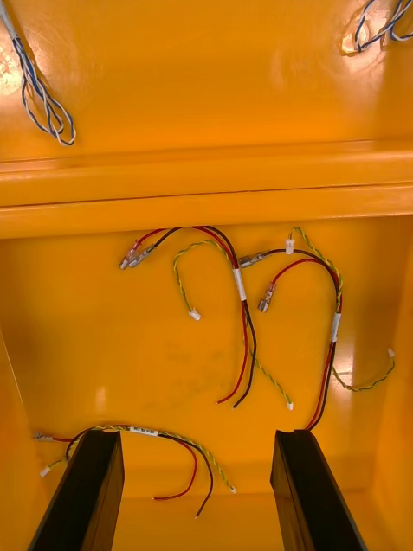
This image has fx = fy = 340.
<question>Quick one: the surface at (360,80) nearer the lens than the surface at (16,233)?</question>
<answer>no</answer>
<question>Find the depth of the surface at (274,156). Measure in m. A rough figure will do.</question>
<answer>approximately 0.16 meters</answer>
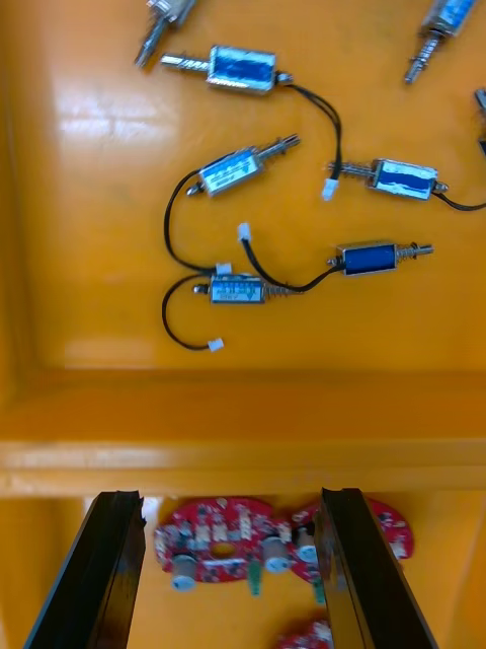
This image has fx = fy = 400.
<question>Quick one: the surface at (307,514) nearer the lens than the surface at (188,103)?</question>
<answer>no</answer>
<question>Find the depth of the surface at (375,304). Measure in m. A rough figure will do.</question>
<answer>approximately 0.23 meters</answer>
